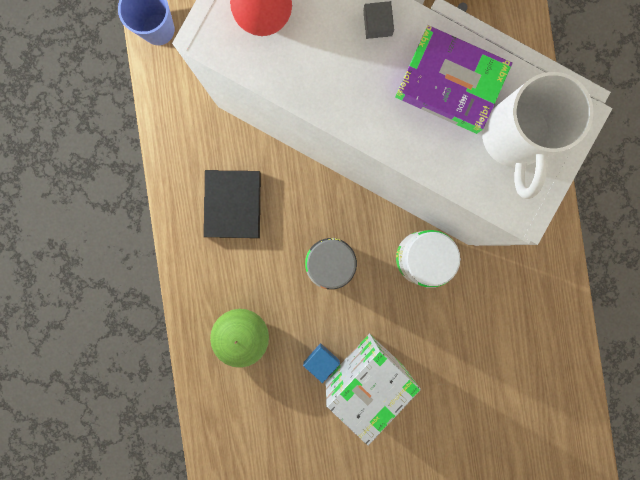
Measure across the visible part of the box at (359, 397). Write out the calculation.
True size ≈ 9.7 cm
Opposite edges: (340, 419), (396, 360)
Size in the image = sqrt((396 - 340)^2 + (419 - 360)^2) = 81 px
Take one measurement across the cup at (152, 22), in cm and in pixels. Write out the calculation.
True size ≈ 6.5 cm
Opposite edges: (122, 22), (172, 22)
Size in the image = 172 - 122 = 50 px
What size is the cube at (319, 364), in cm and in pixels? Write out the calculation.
True size ≈ 3.7 cm
Opposite edges: (312, 373), (330, 353)
Size in the image = sqrt((330 - 312)^2 + (373 - 353)^2) = 27 px
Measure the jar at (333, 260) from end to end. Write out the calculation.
True size ≈ 6.0 cm
Opposite edges: (313, 282), (348, 246)
Size in the image = sqrt((348 - 313)^2 + (282 - 246)^2) = 50 px
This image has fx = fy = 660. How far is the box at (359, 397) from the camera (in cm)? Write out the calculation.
Depth = focal length * true size / size in the image = 660 * 9.7 / 81 = 79.0 cm
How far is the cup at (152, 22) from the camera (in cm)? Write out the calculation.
Depth = focal length * true size / size in the image = 660 * 6.5 / 50 = 85.8 cm
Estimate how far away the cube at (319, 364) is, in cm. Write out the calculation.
Depth = focal length * true size / size in the image = 660 * 3.7 / 27 = 90.4 cm
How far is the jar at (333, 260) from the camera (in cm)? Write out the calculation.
Depth = focal length * true size / size in the image = 660 * 6.0 / 50 = 79.2 cm
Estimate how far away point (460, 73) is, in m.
0.649
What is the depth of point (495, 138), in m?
0.634
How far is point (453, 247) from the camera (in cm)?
85.2
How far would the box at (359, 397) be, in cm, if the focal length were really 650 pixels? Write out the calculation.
Depth = focal length * true size / size in the image = 650 * 9.7 / 81 = 77.8 cm
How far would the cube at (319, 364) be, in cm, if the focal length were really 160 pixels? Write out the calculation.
Depth = focal length * true size / size in the image = 160 * 3.7 / 27 = 21.9 cm
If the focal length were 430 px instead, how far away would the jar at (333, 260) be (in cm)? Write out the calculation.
Depth = focal length * true size / size in the image = 430 * 6.0 / 50 = 51.6 cm
